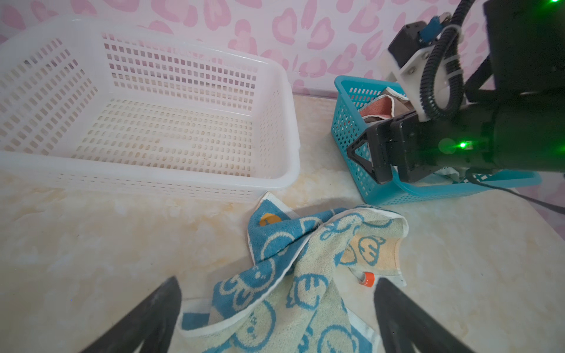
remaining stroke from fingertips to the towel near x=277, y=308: 0.072 m
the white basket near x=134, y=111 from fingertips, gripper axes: Left 0.243 m, then up 0.027 m, then forward 0.300 m
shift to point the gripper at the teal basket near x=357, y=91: Right 0.180 m, then up 0.050 m
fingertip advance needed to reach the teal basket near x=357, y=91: 0.386 m
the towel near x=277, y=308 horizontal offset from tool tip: Right 0.004 m
